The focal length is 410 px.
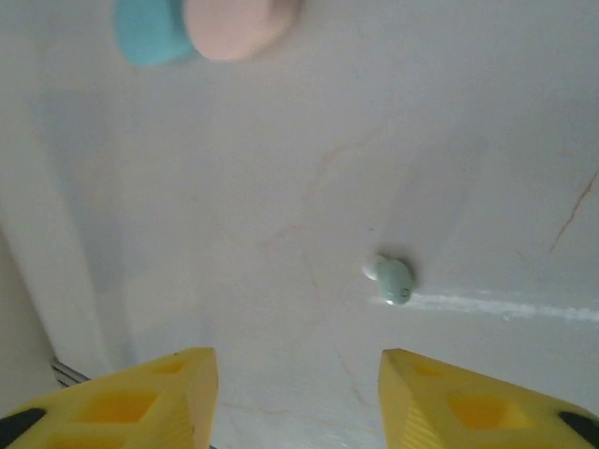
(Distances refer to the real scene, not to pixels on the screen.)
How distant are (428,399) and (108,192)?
1.178 feet

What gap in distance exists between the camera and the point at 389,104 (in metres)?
0.170

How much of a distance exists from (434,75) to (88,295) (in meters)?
0.486

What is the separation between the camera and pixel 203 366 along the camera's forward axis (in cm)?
8.1

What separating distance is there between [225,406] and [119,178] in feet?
0.726

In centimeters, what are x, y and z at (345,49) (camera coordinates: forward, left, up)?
(17.3, -2.0, 7.6)

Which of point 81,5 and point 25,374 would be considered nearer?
point 81,5

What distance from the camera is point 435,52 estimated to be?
152 mm

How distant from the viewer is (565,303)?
0.154m

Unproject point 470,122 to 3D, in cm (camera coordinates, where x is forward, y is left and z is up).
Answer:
(15.3, -6.4, 3.9)

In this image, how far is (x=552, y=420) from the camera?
0.062 m

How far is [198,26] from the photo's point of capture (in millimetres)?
189

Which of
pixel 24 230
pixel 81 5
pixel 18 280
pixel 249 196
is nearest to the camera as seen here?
pixel 249 196

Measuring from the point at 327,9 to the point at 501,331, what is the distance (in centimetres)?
15.7

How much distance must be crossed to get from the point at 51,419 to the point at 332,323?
188 mm

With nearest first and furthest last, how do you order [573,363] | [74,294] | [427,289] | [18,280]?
[573,363] < [427,289] < [74,294] < [18,280]

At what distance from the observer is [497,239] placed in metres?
0.161

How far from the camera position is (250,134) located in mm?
226

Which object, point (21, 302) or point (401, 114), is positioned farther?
point (21, 302)

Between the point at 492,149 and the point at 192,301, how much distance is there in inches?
10.18

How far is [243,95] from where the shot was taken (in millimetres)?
220

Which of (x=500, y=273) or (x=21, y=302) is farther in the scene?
(x=21, y=302)

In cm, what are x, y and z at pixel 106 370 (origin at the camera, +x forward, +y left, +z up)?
(55.3, 26.7, -20.2)
